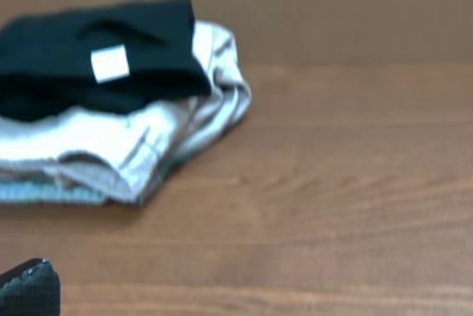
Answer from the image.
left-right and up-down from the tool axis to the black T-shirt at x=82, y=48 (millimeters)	162 left, 36 down
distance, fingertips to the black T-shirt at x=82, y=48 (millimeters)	334
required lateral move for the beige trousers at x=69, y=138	left
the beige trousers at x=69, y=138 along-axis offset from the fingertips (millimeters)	228
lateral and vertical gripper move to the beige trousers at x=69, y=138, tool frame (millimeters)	156 left, 86 down
